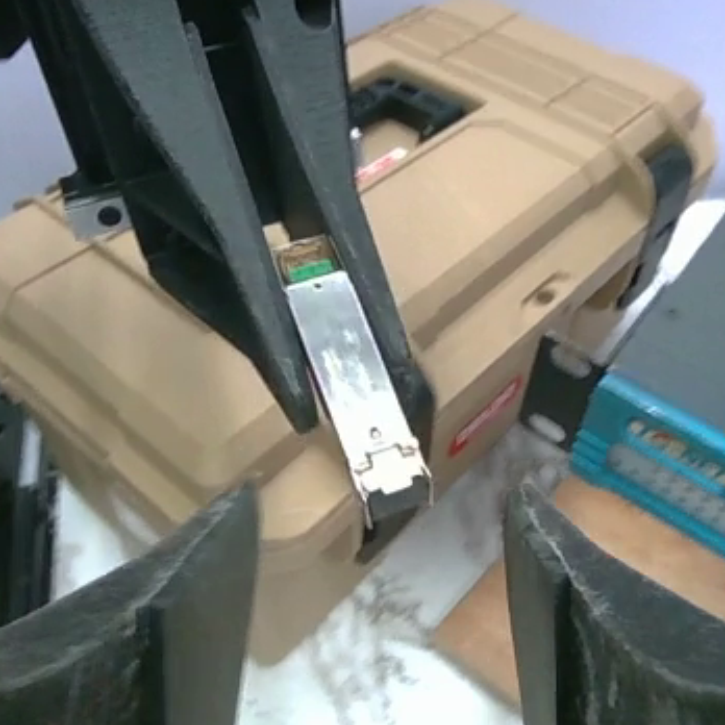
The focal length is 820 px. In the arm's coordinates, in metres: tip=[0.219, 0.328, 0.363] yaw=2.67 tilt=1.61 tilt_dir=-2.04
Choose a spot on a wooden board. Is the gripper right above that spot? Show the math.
Wooden board: at (473, 636)
Going straight down, the gripper lands at: (380, 504)
Error right in the image ≈ 0.066 m
Error up in the image ≈ 0.139 m, ignoring height (the point only appears below the landing spot because of the viewpoint)
Image right, in the arm's axes = (cos(yaw), sin(yaw)) = (cos(2.67), sin(2.67)) = (-0.891, 0.454)
Image up, in the arm's axes = (-sin(yaw), cos(yaw)) = (-0.454, -0.891)
Move = error right × image right + error up × image up = 0.066 × (-0.891, 0.454) + 0.139 × (-0.454, -0.891) = (-0.122, -0.094) m
Target = tip + move = (0.219, 0.328) + (-0.122, -0.094) = (0.097, 0.234) m
Distance to move = √((-0.122)² + (-0.094)²) = 0.154 m
Lined up (within 0.02 m)? 0.154 ≥ 0.02, so no
